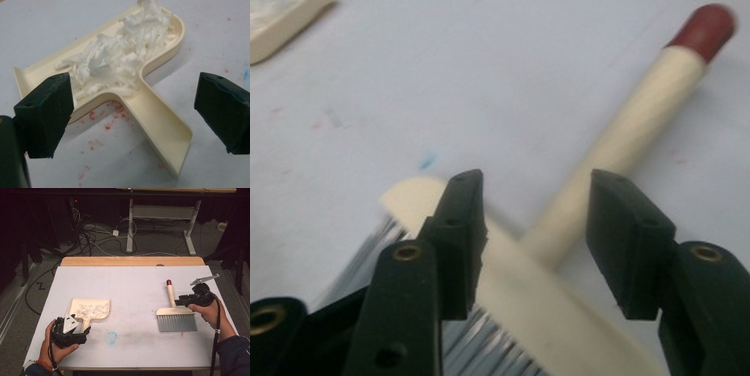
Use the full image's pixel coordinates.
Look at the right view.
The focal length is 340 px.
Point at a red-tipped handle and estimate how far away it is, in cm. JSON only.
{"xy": [700, 27], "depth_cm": 16.7}
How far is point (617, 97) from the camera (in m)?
0.196
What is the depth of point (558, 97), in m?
0.205
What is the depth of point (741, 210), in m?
0.158
